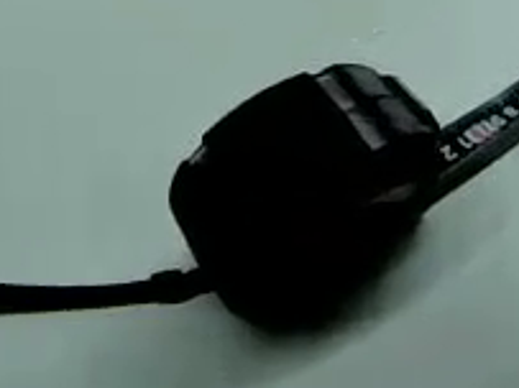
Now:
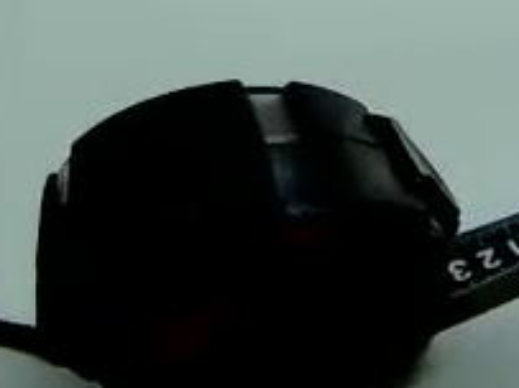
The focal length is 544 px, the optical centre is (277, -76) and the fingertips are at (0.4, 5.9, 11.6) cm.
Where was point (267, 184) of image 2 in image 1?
[355, 136]
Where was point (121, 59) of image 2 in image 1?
[84, 35]
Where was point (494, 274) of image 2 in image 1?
[455, 164]
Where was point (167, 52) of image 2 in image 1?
[125, 23]
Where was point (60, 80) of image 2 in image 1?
[32, 63]
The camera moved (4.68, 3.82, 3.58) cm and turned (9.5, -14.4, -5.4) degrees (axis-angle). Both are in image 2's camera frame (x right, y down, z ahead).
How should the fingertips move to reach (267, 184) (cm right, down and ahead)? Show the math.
Same point in image 1: (355, 136)
Lens distortion: noticeable, but triangulation still works here
With the camera's turn undone = (355, 136) rotated by (-9.5, 14.4, 5.4) degrees = (488, 283)
Disparity in x = 488 - 267 = 221 px
Pixels from centre = 488 - 277 = 211 px
Depth = (focal length * move right - pixels from centre * move ahead) / disparity = (544 * 4.68 - 211 * 3.58) / 221 = (2545.92 - 755.38) / 221 = 1790.54 / 221 = 8.1 cm
Right of the camera: about -0.2 cm
Down from the camera: about 4.2 cm
Offset = (right, down, depth) - fingertips = (-0.2, 4.2, 8.1) - (0.4, 5.9, 11.6) = (-0.6, -1.7, -3.5) cm
Between the fingers? maybe
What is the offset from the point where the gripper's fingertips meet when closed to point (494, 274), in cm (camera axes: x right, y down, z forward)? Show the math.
Same point in image 1: (455, 164)
Lens distortion: too large to triangulate
Depth: about 12.1 cm
Right of the camera: about 6.1 cm
Down from the camera: about 9.9 cm
Offset = (right, down, depth) - fingertips = (6.1, 9.9, 12.1) - (0.4, 5.9, 11.6) = (5.7, 4.0, 0.5) cm
Between the fingers? no
